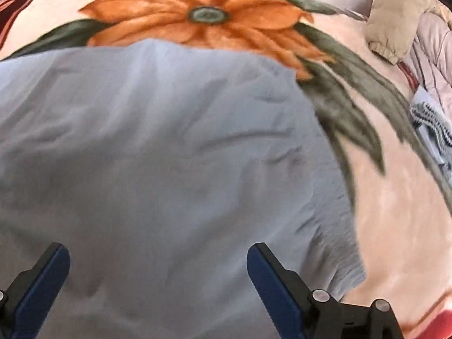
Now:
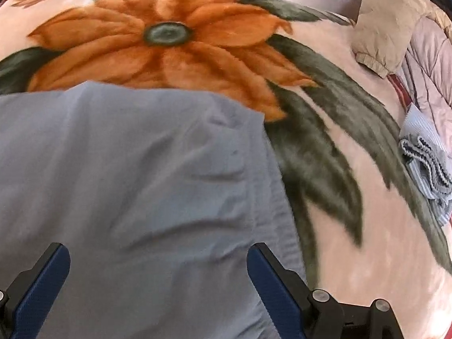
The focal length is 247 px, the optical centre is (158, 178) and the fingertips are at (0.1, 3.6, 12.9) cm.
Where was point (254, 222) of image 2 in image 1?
[300, 134]
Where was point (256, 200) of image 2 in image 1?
[299, 120]
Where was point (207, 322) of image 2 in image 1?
[271, 208]
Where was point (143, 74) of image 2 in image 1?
[192, 41]
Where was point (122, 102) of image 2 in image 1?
[182, 52]
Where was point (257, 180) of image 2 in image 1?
[298, 107]
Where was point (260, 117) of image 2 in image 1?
[293, 72]
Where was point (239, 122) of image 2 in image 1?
[277, 73]
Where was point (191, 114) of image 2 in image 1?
[240, 63]
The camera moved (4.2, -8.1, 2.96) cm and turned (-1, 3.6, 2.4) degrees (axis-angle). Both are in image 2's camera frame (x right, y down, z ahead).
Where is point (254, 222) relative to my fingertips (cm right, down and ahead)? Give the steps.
Same point in image 1: (300, 134)
Lens distortion: too large to triangulate
Estimated depth ≈ 17.3 cm
Right of the camera ≈ 7.2 cm
Down from the camera ≈ 3.2 cm
From the fingertips = (right, down, depth) - fingertips = (7.2, 3.2, 17.3) - (0.1, 3.6, 12.9) = (7.1, -0.4, 4.4) cm
Would closing now pinch that exact spot? no
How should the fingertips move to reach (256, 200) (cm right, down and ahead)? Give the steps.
Same point in image 1: (299, 120)
Lens distortion: too large to triangulate
Estimated depth ≈ 18.0 cm
Right of the camera ≈ 7.5 cm
Down from the camera ≈ 1.7 cm
From the fingertips = (right, down, depth) - fingertips = (7.5, 1.7, 18.0) - (0.1, 3.6, 12.9) = (7.4, -1.9, 5.1) cm
Would closing now pinch that exact spot? no
